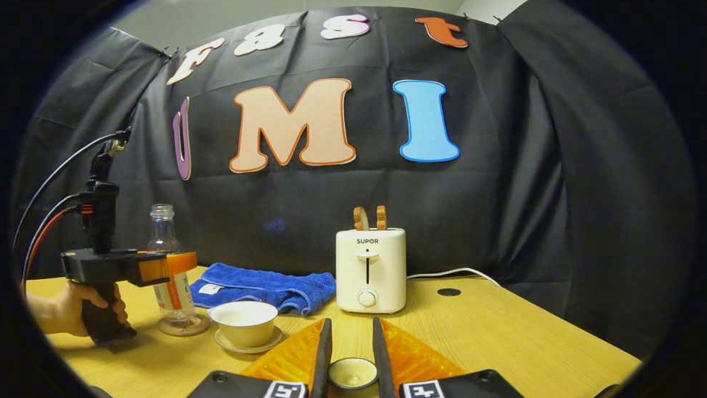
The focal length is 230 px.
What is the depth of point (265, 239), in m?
0.660
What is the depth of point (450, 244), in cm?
58.6
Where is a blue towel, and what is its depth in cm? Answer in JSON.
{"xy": [298, 295], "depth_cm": 40.7}
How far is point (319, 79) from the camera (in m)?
0.590
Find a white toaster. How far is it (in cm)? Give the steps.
Pixel: (369, 249)
Edges: (336, 271), (405, 270)
Span in pixels = sqrt((405 - 336)^2 + (271 - 270)^2) = 69 px
Physical span: about 12.4 cm
Depth = focal length * physical span / span in pixels = 230 * 12.4 / 69 = 41.3 cm
